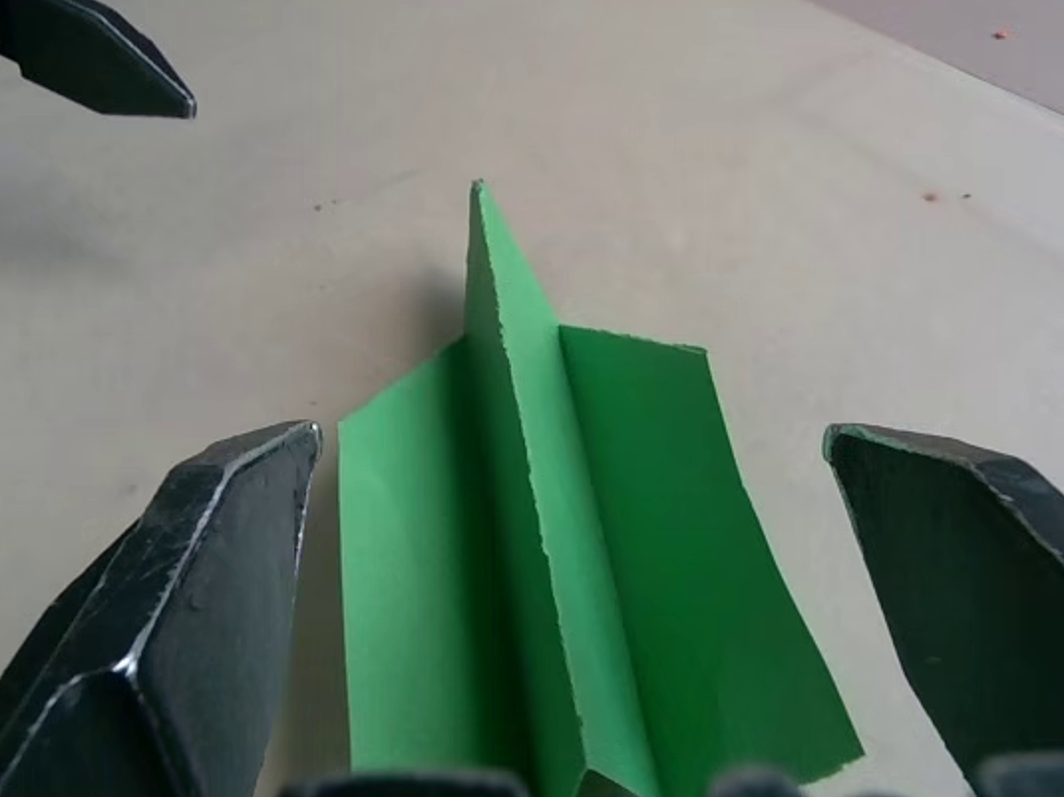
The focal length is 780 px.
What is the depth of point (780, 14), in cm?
25.3
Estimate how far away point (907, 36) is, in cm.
23.5
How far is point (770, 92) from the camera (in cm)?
22.8
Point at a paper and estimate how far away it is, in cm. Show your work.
Pixel: (573, 617)
Endpoints: (345, 600), (731, 447)
Apparent span = √((731 − 345)² + (600 − 447)²) = 415 px
Physical span ≈ 6.9 cm
Depth = focal length × physical span / apparent span = 780 × 6.9 / 415 = 13.0 cm
